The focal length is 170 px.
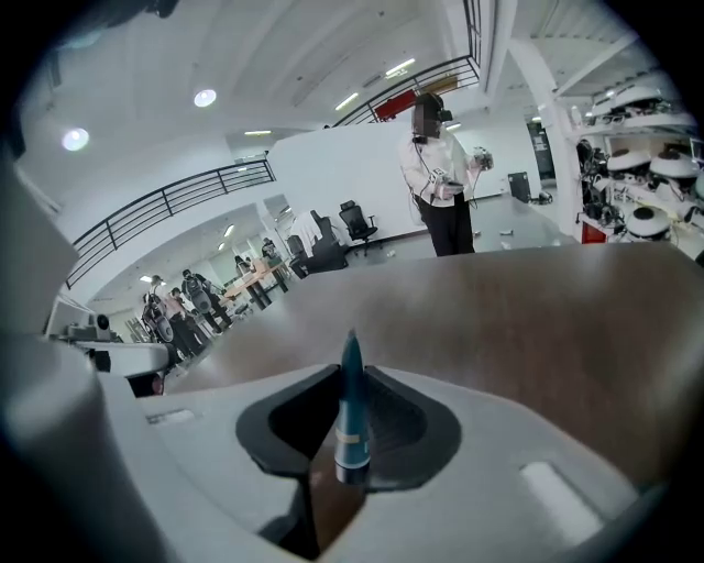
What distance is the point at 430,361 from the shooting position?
168mm

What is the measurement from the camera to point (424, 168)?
2.726 ft

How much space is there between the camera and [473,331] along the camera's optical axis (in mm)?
173

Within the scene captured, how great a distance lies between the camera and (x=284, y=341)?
1.064 ft

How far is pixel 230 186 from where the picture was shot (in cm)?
337.6

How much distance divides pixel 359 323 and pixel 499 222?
3.240m

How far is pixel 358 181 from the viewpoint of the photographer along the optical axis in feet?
10.149

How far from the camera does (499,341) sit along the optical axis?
0.144 meters

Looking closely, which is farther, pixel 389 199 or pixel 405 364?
pixel 389 199

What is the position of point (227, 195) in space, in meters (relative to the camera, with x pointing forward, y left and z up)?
(3.203, 3.101, 2.159)

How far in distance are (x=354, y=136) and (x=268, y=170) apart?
2905 millimetres

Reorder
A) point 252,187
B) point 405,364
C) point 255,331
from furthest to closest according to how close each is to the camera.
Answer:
point 252,187, point 255,331, point 405,364

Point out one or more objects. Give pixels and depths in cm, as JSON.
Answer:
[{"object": "slim teal bottle", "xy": [350, 423], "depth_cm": 9.1}]

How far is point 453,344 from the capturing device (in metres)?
0.172

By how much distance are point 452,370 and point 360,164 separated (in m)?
3.649

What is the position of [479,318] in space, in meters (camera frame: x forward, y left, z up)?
(0.184, -0.165, -0.047)

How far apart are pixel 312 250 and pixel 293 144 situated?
3301 mm

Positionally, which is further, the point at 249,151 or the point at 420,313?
the point at 249,151
